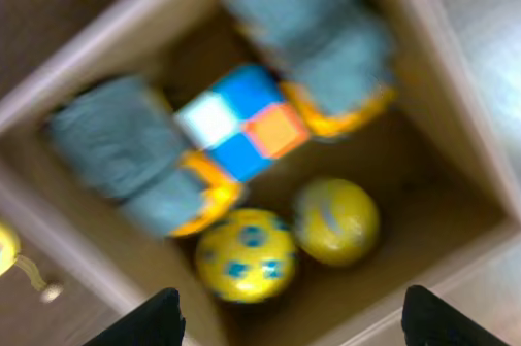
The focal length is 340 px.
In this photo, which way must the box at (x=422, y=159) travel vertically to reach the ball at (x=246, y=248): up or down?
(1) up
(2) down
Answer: (2) down
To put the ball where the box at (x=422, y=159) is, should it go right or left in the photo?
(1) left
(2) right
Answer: (2) right
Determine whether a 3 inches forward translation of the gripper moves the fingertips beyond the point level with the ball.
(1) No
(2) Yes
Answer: (1) No
